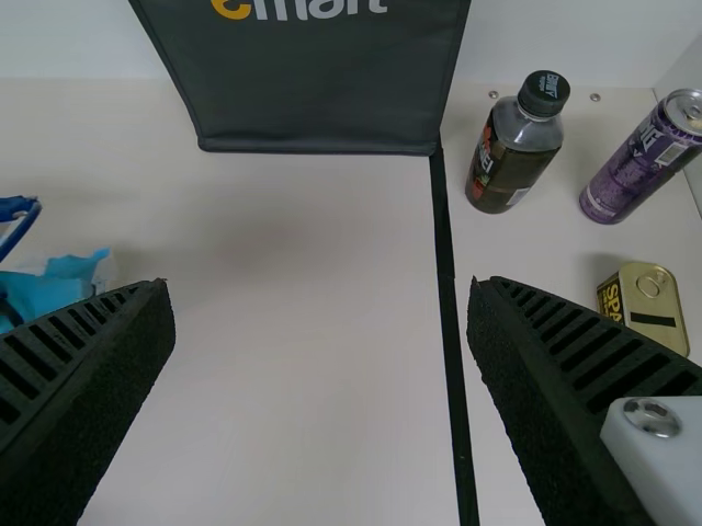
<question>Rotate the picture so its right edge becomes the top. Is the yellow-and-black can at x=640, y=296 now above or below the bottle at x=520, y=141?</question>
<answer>above</answer>
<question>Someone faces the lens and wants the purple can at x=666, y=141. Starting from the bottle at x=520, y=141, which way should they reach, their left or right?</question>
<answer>left</answer>
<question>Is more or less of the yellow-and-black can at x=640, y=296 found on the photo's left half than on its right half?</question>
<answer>less</answer>
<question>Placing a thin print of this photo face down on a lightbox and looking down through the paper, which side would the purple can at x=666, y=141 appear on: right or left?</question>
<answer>left</answer>
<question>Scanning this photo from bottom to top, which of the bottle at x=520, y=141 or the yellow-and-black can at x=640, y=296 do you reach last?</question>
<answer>the bottle</answer>
